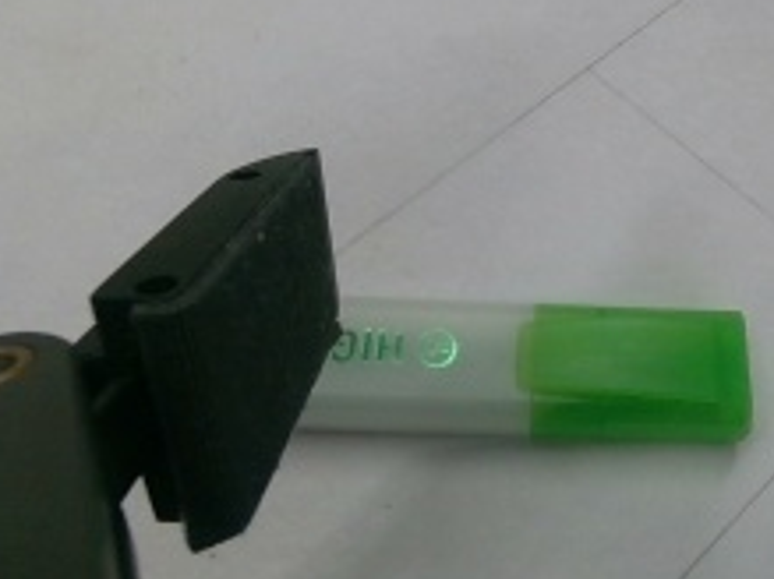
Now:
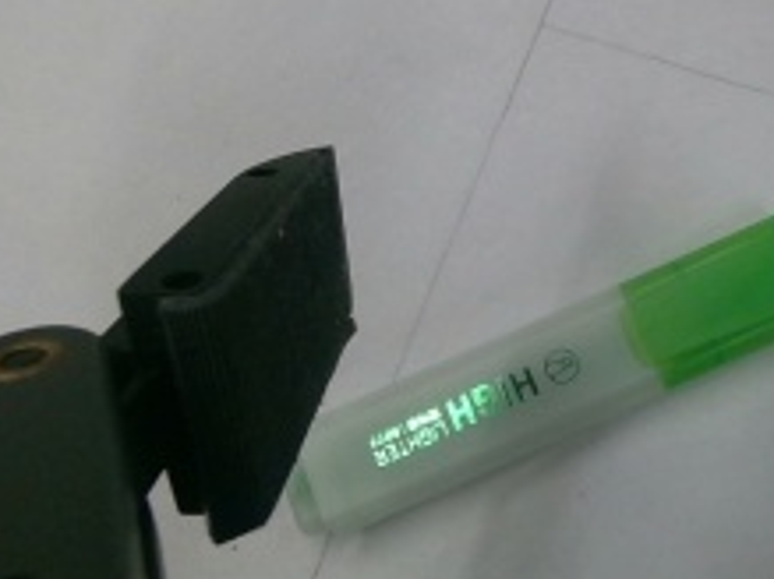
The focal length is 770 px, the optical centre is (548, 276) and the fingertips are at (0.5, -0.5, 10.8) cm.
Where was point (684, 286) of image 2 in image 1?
[598, 334]
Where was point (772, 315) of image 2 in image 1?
[678, 399]
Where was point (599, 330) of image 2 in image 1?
[492, 332]
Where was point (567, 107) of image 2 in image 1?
[575, 142]
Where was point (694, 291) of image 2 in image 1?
[606, 343]
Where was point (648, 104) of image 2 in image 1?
[651, 173]
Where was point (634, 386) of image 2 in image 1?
[502, 405]
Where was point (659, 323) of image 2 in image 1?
[555, 354]
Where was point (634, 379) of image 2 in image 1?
[505, 397]
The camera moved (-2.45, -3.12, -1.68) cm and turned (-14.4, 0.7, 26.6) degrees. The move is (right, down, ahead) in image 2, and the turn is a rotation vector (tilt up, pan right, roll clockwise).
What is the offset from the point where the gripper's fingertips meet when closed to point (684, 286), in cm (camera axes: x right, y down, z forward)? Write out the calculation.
Match in image 1: (598, 334)
Lens distortion: small
Corrected for the turn = (598, 334) rotated by (14.4, -0.7, -26.6) degrees = (566, 119)
Parallax in y = 119 - 286 = -167 px
Pixels from centre = 119 - 276 = -157 px
Depth = (focal length * move down - pixels from centre * move ahead) / parallax = (770 * (-3.12) - (-157) * (-1.68)) / (-167) = (-2402.4 - 263.76) / (-167) = -2666.16 / (-167) = 16.0 cm
Right of the camera = (x - centre x) * depth / focal length = (684 - 548) * 16.0 / 770 = 2.8 cm
Down from the camera = (y - centre y) * depth / focal length = (286 - 276) * 16.0 / 770 = 0.2 cm
Offset = (right, down, depth) - fingertips = (2.8, 0.2, 16.0) - (0.5, -0.5, 10.8) = (2.3, 0.7, 5.2) cm
Between the fingers? no
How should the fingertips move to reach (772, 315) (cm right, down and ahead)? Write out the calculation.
Match in image 1: (678, 399)
Lens distortion: small
Corrected for the turn = (678, 399) rotated by (14.4, -0.7, -26.6) degrees = (666, 142)
Parallax in y = 142 - 315 = -173 px
Pixels from centre = 142 - 276 = -134 px
Depth = (focal length * move down - pixels from centre * move ahead) / parallax = (770 * (-3.12) - (-134) * (-1.68)) / (-173) = (-2402.4 - 225.12) / (-173) = -2627.52 / (-173) = 15.2 cm
Right of the camera = (x - centre x) * depth / focal length = (772 - 548) * 15.2 / 770 = 4.4 cm
Down from the camera = (y - centre y) * depth / focal length = (315 - 276) * 15.2 / 770 = 0.8 cm
Offset = (right, down, depth) - fingertips = (4.4, 0.8, 15.2) - (0.5, -0.5, 10.8) = (3.9, 1.3, 4.4) cm
Between the fingers? no
